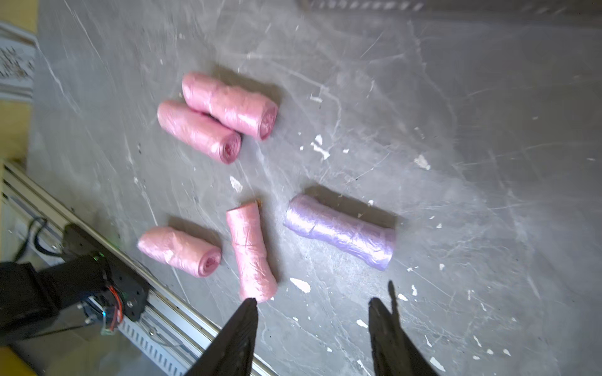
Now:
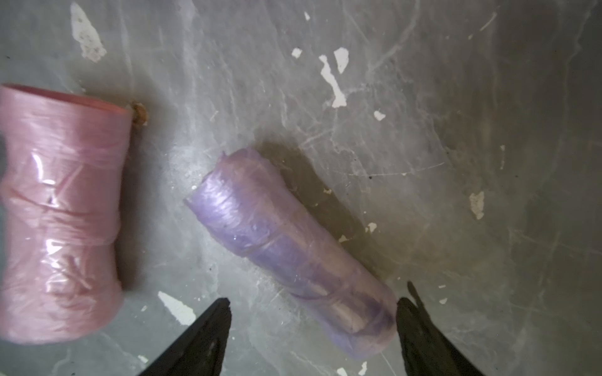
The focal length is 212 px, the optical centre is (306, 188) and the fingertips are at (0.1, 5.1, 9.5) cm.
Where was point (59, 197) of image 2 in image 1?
[247, 240]
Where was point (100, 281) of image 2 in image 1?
[267, 272]
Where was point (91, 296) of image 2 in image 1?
[266, 278]
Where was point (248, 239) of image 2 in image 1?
[308, 228]
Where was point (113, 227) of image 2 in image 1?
[264, 250]
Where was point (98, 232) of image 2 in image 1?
[260, 251]
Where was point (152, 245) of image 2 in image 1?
[280, 255]
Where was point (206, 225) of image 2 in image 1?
[292, 230]
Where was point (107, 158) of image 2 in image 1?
[255, 222]
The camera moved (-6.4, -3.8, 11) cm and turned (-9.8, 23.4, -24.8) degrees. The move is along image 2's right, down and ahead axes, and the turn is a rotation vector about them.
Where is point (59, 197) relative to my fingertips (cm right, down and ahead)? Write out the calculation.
Same point in image 1: (247, 240)
Lens distortion: small, but non-square pixels can throw off triangulation
Depth by eye ≈ 8.4 cm
Right of the camera = (x - centre x) * depth / focal length = (59 - 306) * 8.4 / 212 = -9.8 cm
Down from the camera = (y - centre y) * depth / focal length = (197 - 188) * 8.4 / 212 = 0.4 cm
Offset = (right, down, depth) - fingertips = (-9.8, 0.4, 8.4) - (0.1, 5.1, 9.5) = (-9.9, -4.7, -1.1) cm
Between the fingers? no
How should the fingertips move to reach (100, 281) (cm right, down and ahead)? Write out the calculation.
Same point in image 1: (267, 272)
Lens distortion: small, but non-square pixels can throw off triangulation
Depth by eye ≈ 9.9 cm
Right of the camera ≈ -9.7 cm
Down from the camera ≈ 4.1 cm
Offset = (right, down, depth) - fingertips = (-9.7, 4.1, 9.9) - (0.1, 5.1, 9.5) = (-9.8, -1.0, 0.4) cm
Between the fingers? no
